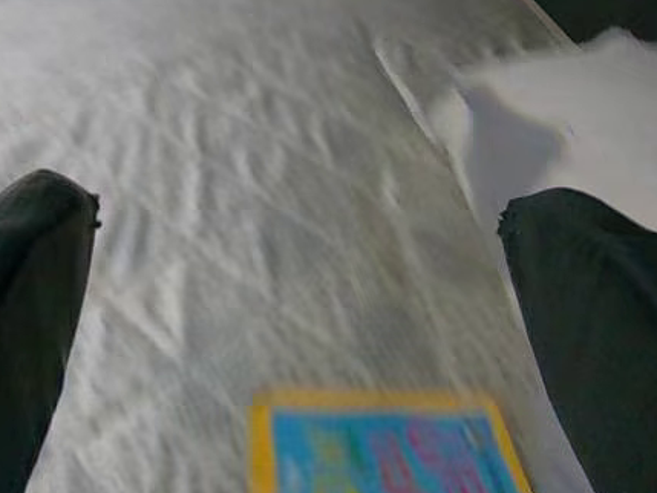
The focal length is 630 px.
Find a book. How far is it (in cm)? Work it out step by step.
Pixel: (392, 490)
Opposite edges: (251, 471), (522, 471)
Apparent span = 522 - 251 = 271 px
Real span ≈ 18.6 cm
Depth = focal length * real span / apparent span = 630 * 18.6 / 271 = 43.2 cm
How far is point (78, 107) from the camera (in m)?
0.75
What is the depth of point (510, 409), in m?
0.47
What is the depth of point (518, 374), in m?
0.49
